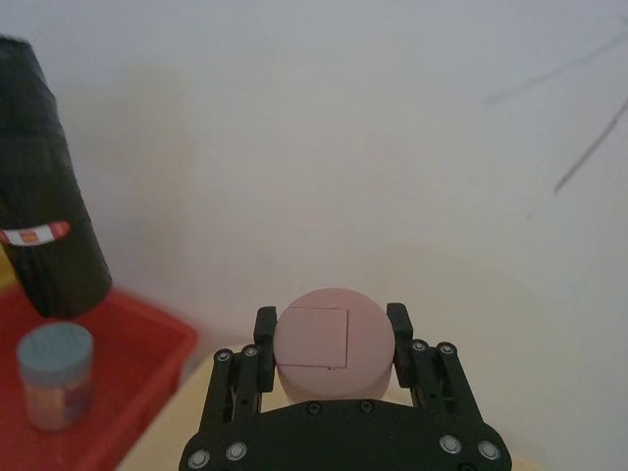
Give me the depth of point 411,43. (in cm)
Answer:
Around 25.9cm.
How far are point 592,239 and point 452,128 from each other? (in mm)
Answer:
Close to 136mm.
